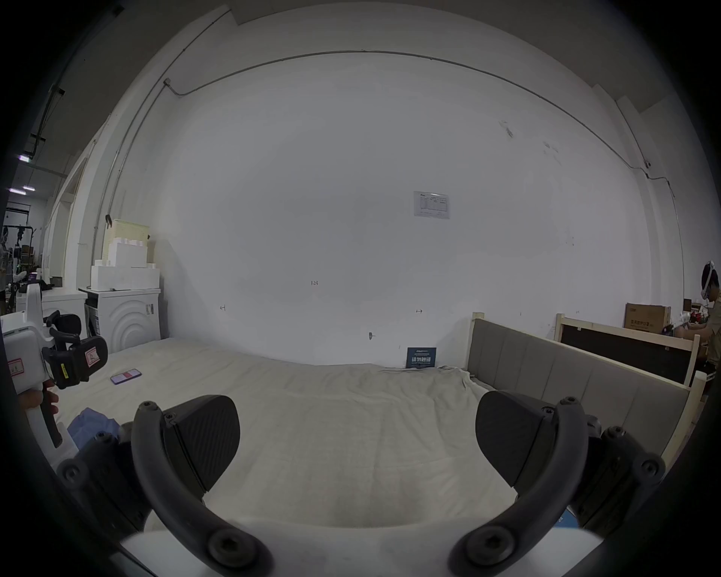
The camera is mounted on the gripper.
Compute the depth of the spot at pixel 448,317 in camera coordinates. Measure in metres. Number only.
1.200
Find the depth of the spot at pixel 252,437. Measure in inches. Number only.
18.5
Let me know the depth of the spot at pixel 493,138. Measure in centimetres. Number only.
116.6
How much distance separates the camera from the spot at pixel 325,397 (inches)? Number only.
30.7
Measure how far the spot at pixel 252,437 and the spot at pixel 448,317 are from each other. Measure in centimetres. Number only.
114.2
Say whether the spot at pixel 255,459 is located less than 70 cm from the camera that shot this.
yep
